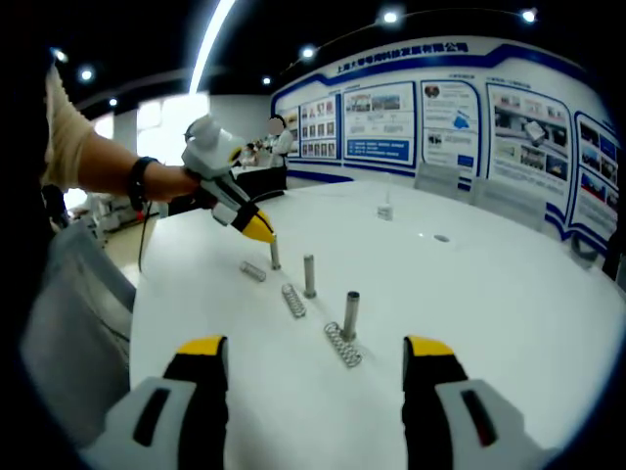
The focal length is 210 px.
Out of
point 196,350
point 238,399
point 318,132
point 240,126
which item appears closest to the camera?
point 196,350

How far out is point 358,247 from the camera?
1.264ft

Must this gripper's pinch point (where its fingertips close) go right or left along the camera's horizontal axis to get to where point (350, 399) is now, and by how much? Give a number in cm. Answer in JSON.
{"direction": "right", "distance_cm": 2.4}

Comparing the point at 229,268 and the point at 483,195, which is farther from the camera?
the point at 483,195

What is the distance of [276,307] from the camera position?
0.781 ft

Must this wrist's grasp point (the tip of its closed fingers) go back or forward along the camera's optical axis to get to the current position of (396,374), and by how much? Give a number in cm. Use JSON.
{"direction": "forward", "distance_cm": 2.4}

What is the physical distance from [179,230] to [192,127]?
38.6cm

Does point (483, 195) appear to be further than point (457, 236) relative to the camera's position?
Yes

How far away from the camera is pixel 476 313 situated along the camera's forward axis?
0.654 ft

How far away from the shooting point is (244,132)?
4.079 metres

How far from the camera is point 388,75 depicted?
5.818 feet

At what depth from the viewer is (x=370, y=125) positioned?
230.3 centimetres

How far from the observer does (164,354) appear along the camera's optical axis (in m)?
0.152

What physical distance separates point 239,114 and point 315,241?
489.8 centimetres

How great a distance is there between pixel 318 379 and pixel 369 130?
9.169 feet

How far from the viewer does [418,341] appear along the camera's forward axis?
8.6 centimetres

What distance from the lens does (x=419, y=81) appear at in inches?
59.86

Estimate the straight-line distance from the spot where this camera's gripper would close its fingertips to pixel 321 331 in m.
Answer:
0.086

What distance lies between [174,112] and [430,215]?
4.939m

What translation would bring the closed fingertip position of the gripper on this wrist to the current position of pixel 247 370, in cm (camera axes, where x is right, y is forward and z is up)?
(-6.7, 3.0, -5.5)

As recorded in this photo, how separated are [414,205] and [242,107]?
483.7 cm

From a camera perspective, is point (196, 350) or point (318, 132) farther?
point (318, 132)

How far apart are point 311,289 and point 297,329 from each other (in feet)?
0.193

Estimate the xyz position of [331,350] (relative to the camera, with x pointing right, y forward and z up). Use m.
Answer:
(0.015, 0.182, -0.104)

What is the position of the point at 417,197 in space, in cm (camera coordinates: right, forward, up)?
(44.5, 81.7, 20.1)

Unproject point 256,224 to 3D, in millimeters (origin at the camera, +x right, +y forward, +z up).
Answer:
(-79, 266, 24)

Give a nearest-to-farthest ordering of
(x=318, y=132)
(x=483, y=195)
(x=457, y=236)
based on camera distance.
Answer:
1. (x=457, y=236)
2. (x=483, y=195)
3. (x=318, y=132)
